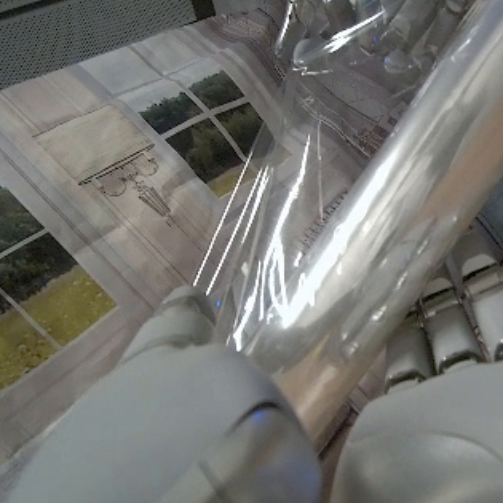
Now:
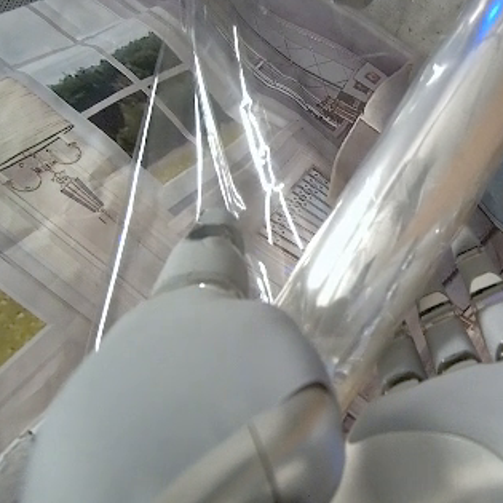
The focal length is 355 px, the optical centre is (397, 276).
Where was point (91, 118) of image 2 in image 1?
[168, 140]
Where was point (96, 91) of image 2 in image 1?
[174, 118]
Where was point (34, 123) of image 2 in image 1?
[125, 141]
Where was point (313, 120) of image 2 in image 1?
[349, 149]
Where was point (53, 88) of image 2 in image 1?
[142, 114]
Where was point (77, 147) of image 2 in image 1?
[155, 162]
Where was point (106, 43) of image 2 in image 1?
[185, 78]
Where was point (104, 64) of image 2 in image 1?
[182, 96]
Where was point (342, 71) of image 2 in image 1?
[378, 107]
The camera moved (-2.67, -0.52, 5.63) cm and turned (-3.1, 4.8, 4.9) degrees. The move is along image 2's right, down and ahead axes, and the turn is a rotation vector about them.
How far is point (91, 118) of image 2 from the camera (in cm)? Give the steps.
In image 1: (168, 140)
Lens distortion: small, but non-square pixels can throw off triangulation
Depth ~ 46.6 cm
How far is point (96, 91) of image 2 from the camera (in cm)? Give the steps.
In image 1: (174, 118)
Lens distortion: small, but non-square pixels can throw off triangulation
Depth ~ 48.1 cm
